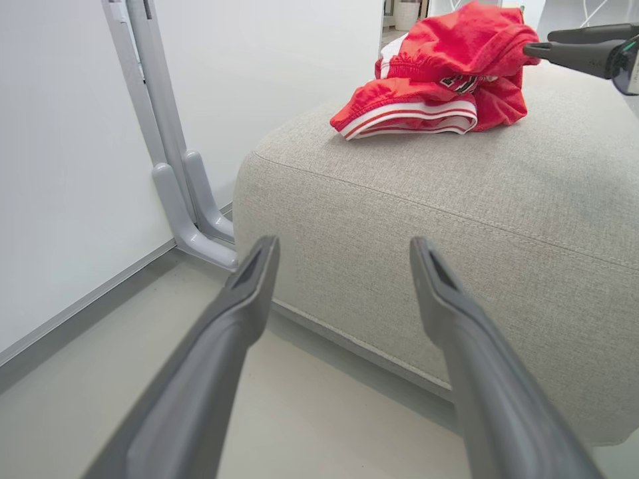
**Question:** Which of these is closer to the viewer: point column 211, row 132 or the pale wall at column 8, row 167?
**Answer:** The pale wall at column 8, row 167.

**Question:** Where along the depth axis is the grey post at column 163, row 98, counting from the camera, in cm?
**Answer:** Around 54.4 cm.

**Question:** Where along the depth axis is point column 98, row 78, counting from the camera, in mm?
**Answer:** Around 452 mm.

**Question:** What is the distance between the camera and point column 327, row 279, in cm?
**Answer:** Around 38.8 cm.

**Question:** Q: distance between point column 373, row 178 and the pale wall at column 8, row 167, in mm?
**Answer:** Around 443 mm.

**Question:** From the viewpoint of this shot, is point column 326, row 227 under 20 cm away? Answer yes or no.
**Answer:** No.

